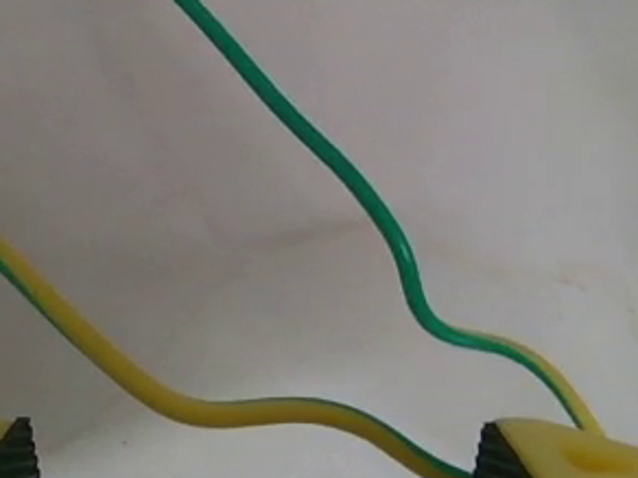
Prompt: Does the spot at pixel column 140, row 64 appear closer to the camera than the spot at pixel column 486, row 383 in this picture? (Y/N)
Response: Y

Prompt: closer to camera: the spot at pixel column 160, row 452 or the spot at pixel column 553, row 363? Reply in plain English.
Response: Looks like the spot at pixel column 160, row 452.

Prompt: Compare the spot at pixel column 226, row 385 with the spot at pixel column 558, row 409: which one is closer to the camera? Reply in plain English.
Response: Closer: the spot at pixel column 226, row 385

